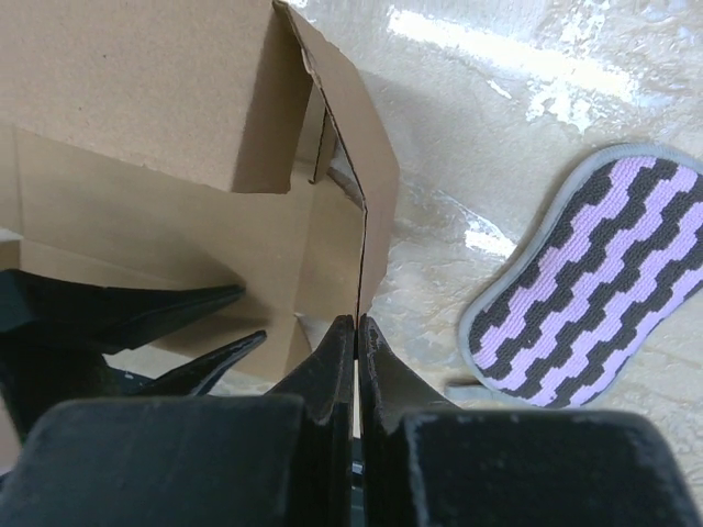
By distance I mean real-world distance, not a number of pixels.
pixel <495, 233> → pixel <428, 89> length: 7.9 cm
pixel <242, 88> → pixel <551, 222> length: 16.1 cm
distance from pixel <177, 227> to pixel <166, 344>: 8.1 cm
pixel <166, 344> range from camera: 27.6 cm
pixel <495, 233> z distance from camera: 22.4 cm
less depth (pixel <177, 227> vs pixel <242, 88>): pixel <242, 88>
